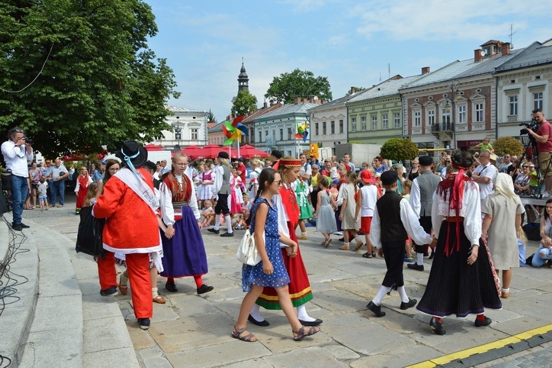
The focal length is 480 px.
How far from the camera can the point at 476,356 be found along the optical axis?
4.39m

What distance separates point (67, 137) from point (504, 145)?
2492cm

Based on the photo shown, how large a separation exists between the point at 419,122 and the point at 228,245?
140ft

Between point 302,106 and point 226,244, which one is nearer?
point 226,244

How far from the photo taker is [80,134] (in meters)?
22.8

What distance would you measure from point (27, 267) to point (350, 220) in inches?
238

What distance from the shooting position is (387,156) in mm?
41000

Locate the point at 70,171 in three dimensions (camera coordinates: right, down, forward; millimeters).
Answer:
(-10749, -643, 25172)

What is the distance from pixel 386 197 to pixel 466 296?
1511 millimetres

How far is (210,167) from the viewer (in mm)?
15031

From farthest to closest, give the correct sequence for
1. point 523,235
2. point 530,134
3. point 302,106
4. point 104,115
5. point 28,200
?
point 302,106, point 104,115, point 28,200, point 530,134, point 523,235

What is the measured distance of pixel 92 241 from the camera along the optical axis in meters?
5.58

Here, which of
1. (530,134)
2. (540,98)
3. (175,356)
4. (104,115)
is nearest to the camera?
(175,356)

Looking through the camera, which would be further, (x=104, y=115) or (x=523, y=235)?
(x=104, y=115)

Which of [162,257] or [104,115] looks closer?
[162,257]

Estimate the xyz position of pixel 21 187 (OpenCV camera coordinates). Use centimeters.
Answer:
(-501, 8, 947)

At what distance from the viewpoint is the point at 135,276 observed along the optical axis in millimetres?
4859

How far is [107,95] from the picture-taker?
21438 millimetres

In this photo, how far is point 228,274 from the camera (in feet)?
24.6

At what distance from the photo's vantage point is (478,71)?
42.8 metres

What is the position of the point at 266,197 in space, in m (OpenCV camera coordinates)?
(-0.09, 0.13, 4.59)

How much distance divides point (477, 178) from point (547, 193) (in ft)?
14.2

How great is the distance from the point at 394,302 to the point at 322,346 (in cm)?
182
